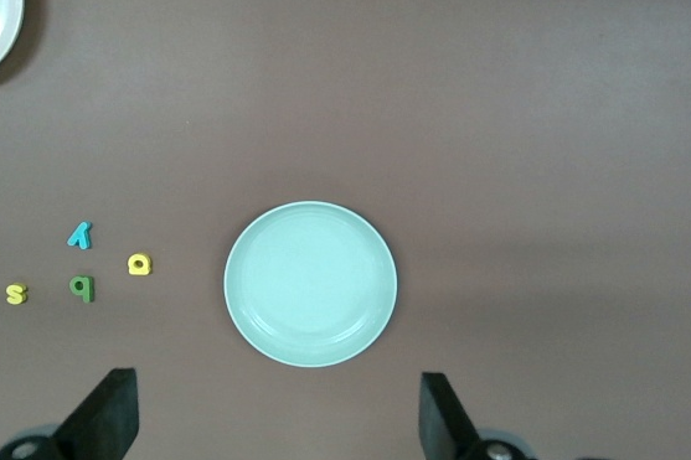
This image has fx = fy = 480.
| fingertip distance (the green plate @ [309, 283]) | 410 millimetres |
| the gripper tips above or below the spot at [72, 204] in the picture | below |
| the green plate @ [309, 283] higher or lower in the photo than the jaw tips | higher |
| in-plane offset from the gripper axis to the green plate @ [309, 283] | 9 millimetres right and 77 millimetres down |
